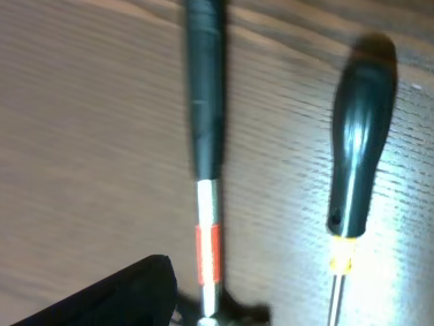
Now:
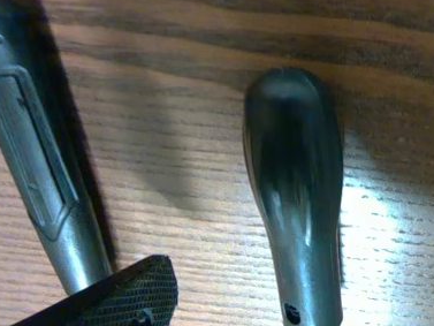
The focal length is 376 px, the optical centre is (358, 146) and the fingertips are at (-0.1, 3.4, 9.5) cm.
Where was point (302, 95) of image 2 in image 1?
[378, 77]
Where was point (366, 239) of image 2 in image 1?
[391, 182]
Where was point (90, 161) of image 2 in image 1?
[227, 95]
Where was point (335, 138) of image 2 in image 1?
[389, 108]
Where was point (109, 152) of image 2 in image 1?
[242, 91]
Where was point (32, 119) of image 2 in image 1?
[210, 61]
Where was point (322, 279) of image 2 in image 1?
[361, 196]
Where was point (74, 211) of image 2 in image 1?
[214, 124]
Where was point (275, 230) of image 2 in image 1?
[341, 158]
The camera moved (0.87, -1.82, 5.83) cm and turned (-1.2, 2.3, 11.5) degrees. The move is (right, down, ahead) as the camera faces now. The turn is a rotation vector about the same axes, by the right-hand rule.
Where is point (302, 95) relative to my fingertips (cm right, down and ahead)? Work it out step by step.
In image 1: (378, 77)
Lens distortion: small
With the camera's turn undone = (378, 77) rotated by (1.2, -2.3, -11.5) degrees = (348, 68)
Parallax in x = 348 - 302 = 46 px
Pixels from centre = 348 - 358 = -10 px
Depth = (focal length * move right - pixels from centre * move ahead) / parallax = (376 * 0.87 - (-10) * 5.83) / 46 = (327.12 - (-58.3)) / 46 = 385.42 / 46 = 8.4 cm
Right of the camera = (x - centre x) * depth / focal length = (302 - 358) * 8.4 / 376 = -1.3 cm
Down from the camera = (y - centre y) * depth / focal length = (95 - 146) * 8.4 / 376 = -1.1 cm
Offset = (right, down, depth) - fingertips = (-1.3, -1.1, 8.4) - (-0.1, 3.4, 9.5) = (-1.2, -4.5, -1.1) cm
Would closing now pinch that exact spot? no
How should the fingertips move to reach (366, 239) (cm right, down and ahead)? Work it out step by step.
In image 1: (391, 182)
Lens distortion: small
With the camera's turn undone = (391, 182) rotated by (1.2, -2.3, -11.5) degrees = (382, 168)
Parallax in y = 168 - 239 = -71 px
Pixels from centre = 168 - 146 = 22 px
Depth = (focal length * move down - pixels from centre * move ahead) / parallax = (376 * (-1.82) - 22 * 5.83) / (-71) = (-684.32 - 128.26) / (-71) = -812.58 / (-71) = 11.4 cm
Right of the camera = (x - centre x) * depth / focal length = (366 - 358) * 11.4 / 376 = 0.2 cm
Down from the camera = (y - centre y) * depth / focal length = (239 - 146) * 11.4 / 376 = 2.8 cm
Offset = (right, down, depth) - fingertips = (0.2, 2.8, 11.4) - (-0.1, 3.4, 9.5) = (0.3, -0.6, 1.9) cm
Would closing now pinch that exact spot? no
